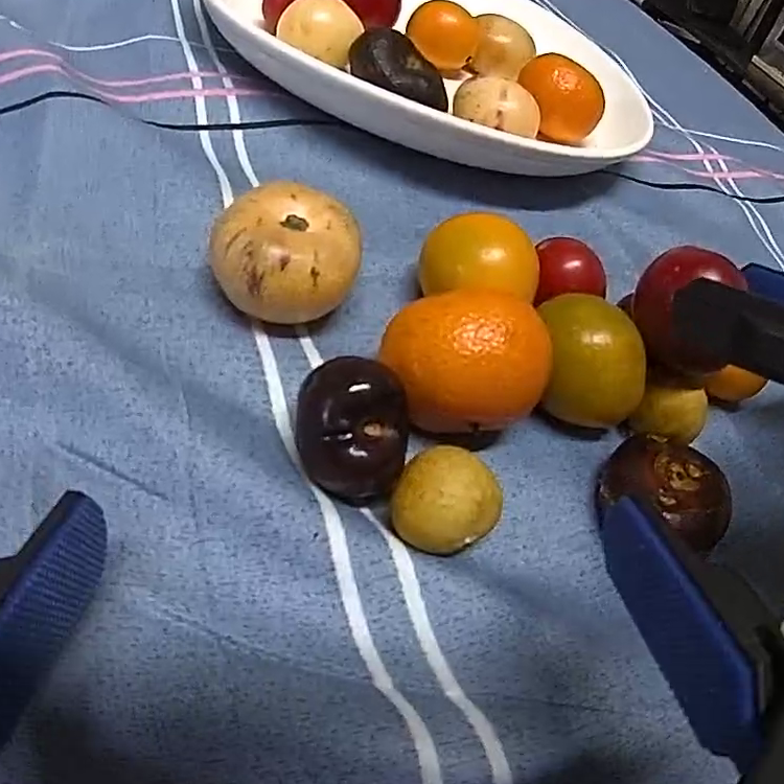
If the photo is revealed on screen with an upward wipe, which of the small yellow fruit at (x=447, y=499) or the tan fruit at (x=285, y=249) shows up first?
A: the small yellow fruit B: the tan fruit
A: the small yellow fruit
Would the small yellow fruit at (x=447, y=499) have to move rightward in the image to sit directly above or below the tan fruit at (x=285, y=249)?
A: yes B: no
B: no
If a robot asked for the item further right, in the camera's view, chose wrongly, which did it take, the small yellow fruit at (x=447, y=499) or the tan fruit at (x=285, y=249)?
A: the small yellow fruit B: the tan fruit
B: the tan fruit
